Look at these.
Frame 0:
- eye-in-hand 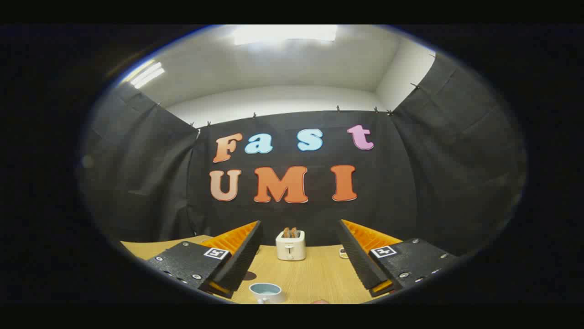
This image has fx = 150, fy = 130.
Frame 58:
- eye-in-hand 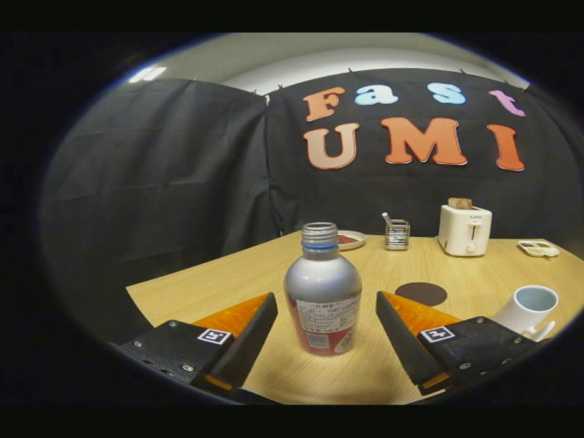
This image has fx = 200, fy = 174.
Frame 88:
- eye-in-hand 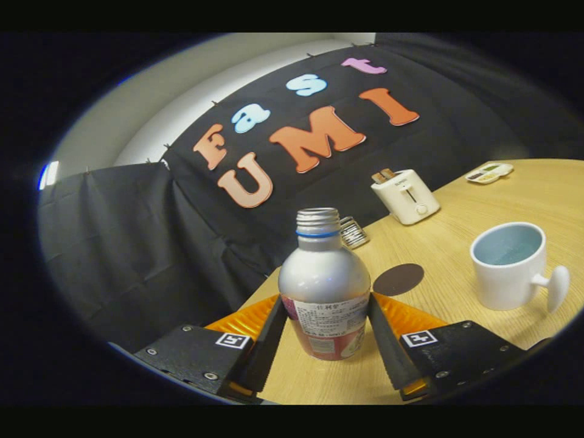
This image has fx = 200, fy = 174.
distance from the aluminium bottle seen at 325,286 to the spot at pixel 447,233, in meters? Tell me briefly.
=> Around 0.302 meters, point to point.
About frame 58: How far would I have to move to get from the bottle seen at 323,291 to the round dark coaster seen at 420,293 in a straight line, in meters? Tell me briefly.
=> Roughly 0.242 meters.
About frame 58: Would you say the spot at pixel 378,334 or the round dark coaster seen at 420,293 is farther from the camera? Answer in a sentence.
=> It's the round dark coaster seen at 420,293.
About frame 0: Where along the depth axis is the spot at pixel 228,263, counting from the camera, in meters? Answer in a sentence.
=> It's roughly 0.064 meters from the lens.
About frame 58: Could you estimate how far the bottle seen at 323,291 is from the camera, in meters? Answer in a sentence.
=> It's roughly 0.142 meters from the lens.
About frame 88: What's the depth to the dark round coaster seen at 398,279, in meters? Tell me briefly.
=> Estimated at 0.258 meters.
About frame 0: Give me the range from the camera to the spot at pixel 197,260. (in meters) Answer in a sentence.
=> It's roughly 0.054 meters from the lens.
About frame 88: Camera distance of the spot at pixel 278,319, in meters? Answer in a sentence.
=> It's 0.114 meters away.
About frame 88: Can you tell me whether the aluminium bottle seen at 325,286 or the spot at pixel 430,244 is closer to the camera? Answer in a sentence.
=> The aluminium bottle seen at 325,286 is nearer the lens.
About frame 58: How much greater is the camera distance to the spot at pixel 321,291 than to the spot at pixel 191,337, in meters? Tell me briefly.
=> About 0.072 meters further away.
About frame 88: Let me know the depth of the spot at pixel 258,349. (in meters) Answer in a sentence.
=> The depth is 0.074 meters.
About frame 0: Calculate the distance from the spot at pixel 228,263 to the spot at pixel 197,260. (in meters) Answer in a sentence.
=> The distance is about 0.019 meters.
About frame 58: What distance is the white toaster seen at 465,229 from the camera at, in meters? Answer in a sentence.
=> I'd estimate 0.348 meters.
